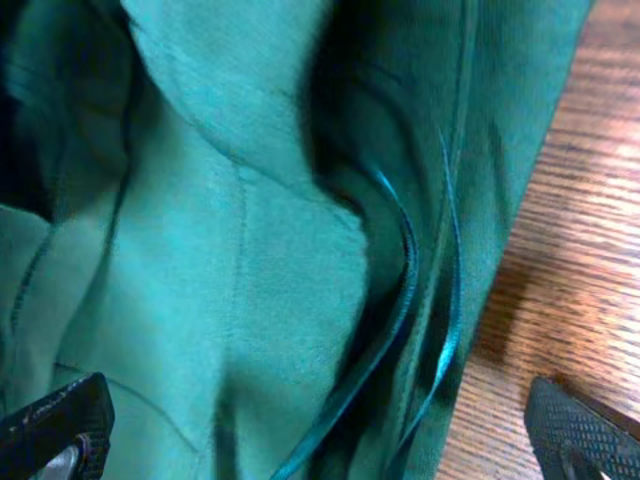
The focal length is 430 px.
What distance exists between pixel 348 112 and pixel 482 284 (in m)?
0.050

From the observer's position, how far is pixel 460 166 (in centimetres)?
9.5

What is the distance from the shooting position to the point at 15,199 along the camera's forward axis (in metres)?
0.143

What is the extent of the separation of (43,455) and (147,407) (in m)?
0.080

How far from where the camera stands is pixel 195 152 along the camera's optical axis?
12.3cm

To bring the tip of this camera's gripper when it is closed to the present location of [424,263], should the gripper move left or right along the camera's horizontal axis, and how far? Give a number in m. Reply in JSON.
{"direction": "right", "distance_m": 0.023}

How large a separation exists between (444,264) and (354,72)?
4.9 cm

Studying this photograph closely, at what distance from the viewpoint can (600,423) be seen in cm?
7.1

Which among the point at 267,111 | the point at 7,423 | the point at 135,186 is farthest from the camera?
the point at 135,186

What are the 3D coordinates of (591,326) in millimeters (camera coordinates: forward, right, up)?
(91, 59, -19)

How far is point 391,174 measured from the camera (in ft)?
0.330

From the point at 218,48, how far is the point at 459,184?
58mm

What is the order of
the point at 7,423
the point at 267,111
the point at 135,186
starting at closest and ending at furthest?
the point at 7,423 → the point at 267,111 → the point at 135,186

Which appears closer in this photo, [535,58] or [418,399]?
[535,58]

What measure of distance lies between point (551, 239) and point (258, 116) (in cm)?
6.9

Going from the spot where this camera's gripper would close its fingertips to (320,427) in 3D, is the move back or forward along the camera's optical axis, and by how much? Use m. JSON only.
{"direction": "forward", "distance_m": 0.024}

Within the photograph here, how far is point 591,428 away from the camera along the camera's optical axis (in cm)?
7.3

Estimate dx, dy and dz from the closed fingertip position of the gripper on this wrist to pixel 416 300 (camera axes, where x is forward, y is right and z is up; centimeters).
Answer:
(0.8, 2.1, 2.0)

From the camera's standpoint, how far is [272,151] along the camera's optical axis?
100 mm

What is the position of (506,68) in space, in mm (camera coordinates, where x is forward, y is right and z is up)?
(88, 38, 35)

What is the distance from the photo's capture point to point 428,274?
0.101 m

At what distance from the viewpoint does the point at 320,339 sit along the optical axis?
113mm

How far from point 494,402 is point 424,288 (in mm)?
32

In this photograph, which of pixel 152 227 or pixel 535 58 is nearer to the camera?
pixel 535 58

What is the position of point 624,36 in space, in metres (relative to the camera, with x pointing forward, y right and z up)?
(0.080, 0.058, 0.039)

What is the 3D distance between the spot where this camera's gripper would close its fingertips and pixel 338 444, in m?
0.032
